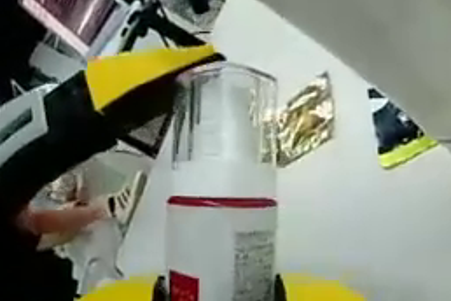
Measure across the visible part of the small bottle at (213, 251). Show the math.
Physical size ~ 3.1 cm
Edges: (166, 251), (273, 252)
Apparent size = sqrt((273 - 166)**2 + (252 - 251)**2) = 107 px
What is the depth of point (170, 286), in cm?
10.0
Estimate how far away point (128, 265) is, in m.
0.43
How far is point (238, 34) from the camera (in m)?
0.49
